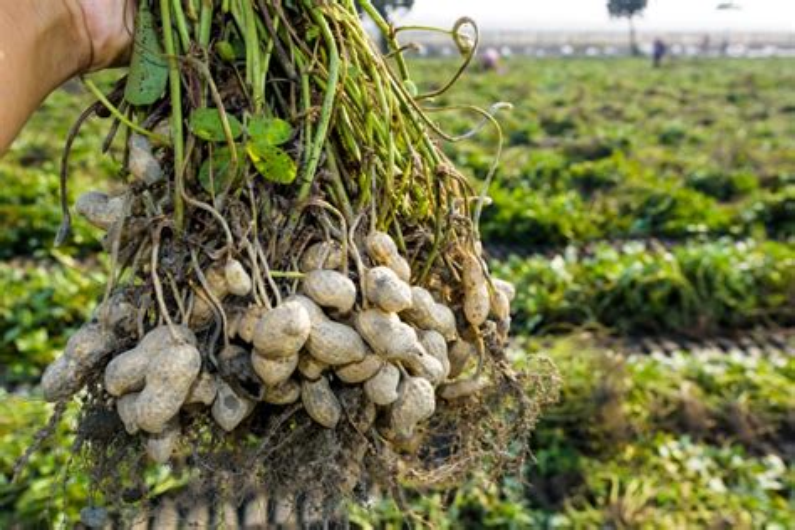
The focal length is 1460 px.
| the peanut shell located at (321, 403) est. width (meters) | 0.014 |
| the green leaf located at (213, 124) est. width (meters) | 0.014 |
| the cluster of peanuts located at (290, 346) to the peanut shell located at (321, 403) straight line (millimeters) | 51 |
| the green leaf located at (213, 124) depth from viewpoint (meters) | 0.670 |
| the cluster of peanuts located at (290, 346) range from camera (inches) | 25.1 |
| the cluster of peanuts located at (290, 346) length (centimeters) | 21.6 |
